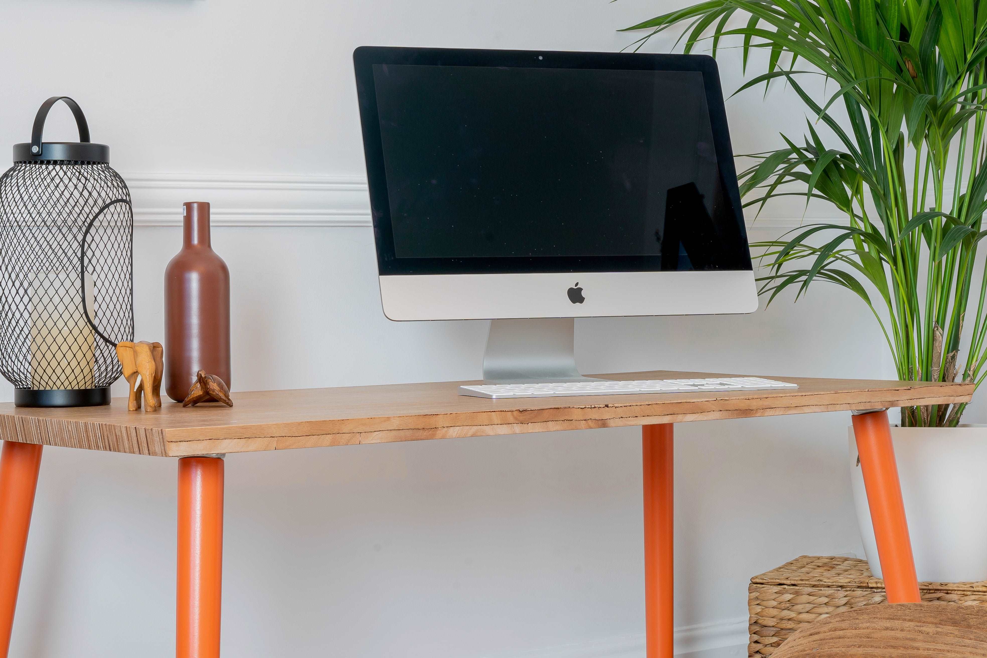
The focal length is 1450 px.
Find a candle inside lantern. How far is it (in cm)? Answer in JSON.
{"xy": [61, 331], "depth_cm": 184.3}
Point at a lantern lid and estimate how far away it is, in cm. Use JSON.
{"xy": [60, 147], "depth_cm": 185.2}
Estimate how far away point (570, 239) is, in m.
2.06
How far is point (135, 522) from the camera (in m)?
2.25
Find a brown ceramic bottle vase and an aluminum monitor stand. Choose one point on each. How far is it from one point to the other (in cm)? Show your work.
Brown ceramic bottle vase: pixel (196, 308), depth: about 184.8 cm
Aluminum monitor stand: pixel (531, 351), depth: about 209.8 cm
Offset in the image plane: about 43.8 cm
Depth offset = 209.8 - 184.8 = 25.0 cm
Straight-line distance = sqrt(offset in the image plane^2 + depth offset^2) = sqrt(43.8^2 + 25.0^2) = 50.4 cm
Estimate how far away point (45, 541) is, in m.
2.18
